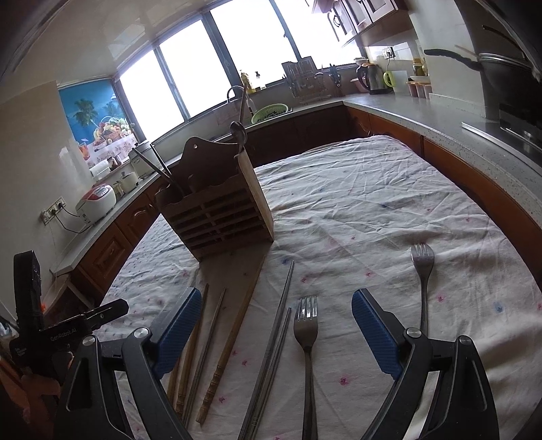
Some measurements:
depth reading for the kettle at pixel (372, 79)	101.5 cm
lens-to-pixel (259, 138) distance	133.5 cm
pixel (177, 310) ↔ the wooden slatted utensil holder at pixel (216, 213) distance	21.6 cm
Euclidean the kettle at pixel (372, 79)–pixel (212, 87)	156.3 cm
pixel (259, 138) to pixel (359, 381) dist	144.1 cm
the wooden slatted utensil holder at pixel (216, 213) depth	29.0 cm
